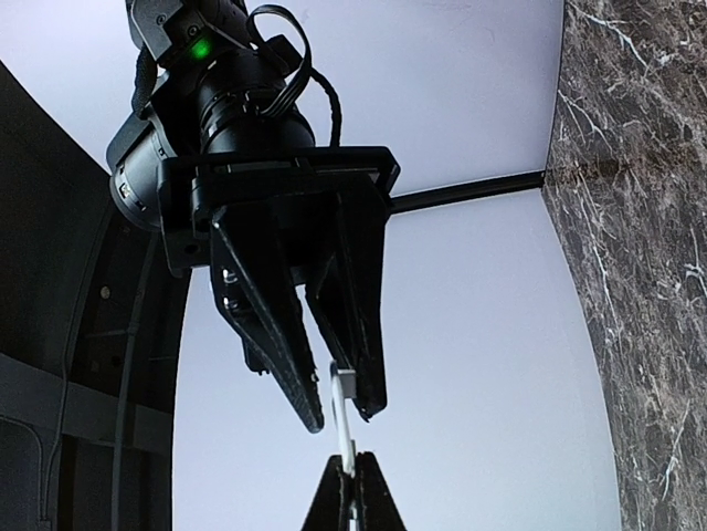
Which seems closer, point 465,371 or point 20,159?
point 465,371

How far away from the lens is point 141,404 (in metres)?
2.335

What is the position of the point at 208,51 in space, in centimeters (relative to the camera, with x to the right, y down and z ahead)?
(-7.9, -12.5, 18.6)

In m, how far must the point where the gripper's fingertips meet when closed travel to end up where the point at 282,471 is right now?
0.713

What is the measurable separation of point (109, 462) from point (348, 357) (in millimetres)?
2739

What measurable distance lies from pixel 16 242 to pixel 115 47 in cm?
214.3

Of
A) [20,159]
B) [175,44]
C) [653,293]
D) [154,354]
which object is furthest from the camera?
[154,354]

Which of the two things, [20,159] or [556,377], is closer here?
[556,377]

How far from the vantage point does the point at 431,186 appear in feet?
2.899

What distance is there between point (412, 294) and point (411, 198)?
0.246 metres

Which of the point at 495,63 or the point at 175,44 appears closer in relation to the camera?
the point at 175,44

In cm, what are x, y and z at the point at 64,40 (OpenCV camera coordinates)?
(-49.6, -40.2, 46.0)

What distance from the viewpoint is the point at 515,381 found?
65.1 centimetres

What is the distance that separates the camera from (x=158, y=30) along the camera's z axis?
0.163 metres

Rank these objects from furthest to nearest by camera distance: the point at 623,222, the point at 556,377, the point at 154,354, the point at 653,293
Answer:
the point at 154,354 → the point at 556,377 → the point at 623,222 → the point at 653,293

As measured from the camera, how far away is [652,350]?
1.239 ft

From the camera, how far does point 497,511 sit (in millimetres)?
545

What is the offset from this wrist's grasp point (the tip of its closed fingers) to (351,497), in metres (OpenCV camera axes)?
(-0.001, -0.001, -0.015)

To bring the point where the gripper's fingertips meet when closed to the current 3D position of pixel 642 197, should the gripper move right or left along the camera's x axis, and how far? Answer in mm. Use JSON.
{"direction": "right", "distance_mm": 366}

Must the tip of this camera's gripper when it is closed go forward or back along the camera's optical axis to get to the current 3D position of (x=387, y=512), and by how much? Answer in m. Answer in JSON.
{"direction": "back", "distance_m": 0.029}

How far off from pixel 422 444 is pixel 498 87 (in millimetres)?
685

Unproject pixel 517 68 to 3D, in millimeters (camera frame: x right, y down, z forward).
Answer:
(315, -360, 573)

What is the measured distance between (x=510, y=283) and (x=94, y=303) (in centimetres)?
257.7

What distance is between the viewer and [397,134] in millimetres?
737

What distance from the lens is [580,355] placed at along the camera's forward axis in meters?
0.625

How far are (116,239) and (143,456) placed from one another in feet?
5.224

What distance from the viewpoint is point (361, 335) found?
122mm
